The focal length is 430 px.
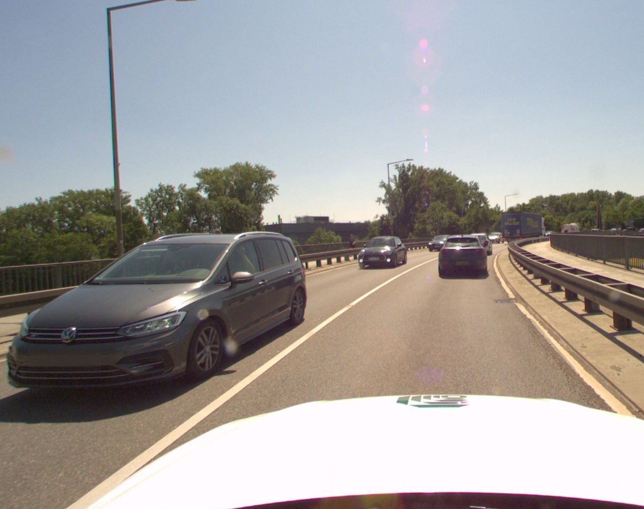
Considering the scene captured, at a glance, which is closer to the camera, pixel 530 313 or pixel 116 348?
pixel 116 348

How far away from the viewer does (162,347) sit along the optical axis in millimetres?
5250

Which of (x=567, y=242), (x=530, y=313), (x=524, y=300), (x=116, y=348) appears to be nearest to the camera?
(x=116, y=348)

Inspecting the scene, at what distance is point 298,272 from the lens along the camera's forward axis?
7811 millimetres

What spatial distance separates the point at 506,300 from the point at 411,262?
13.2 m

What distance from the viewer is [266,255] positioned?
8288mm

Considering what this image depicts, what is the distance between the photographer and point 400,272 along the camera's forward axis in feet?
54.8

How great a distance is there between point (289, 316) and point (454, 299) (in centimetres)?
407

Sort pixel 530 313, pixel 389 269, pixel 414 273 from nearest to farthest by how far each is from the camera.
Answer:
pixel 530 313, pixel 414 273, pixel 389 269

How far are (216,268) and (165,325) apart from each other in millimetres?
2195

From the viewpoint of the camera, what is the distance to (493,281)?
1236cm

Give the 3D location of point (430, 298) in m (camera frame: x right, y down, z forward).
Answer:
(2.52, 1.02, 9.71)

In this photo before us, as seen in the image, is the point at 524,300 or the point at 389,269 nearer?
the point at 524,300

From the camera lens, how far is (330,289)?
488 inches

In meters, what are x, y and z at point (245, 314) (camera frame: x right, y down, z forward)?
(-0.93, 0.76, 6.05)

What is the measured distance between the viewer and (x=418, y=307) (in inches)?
342

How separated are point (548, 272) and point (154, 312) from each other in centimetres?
715

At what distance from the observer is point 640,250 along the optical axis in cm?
1002

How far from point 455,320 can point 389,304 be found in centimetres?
232

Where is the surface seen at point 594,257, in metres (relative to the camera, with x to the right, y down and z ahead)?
(10.22, 0.16, 14.38)

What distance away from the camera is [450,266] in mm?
13653

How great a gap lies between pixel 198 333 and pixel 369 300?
207 inches

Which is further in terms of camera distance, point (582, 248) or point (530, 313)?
point (582, 248)
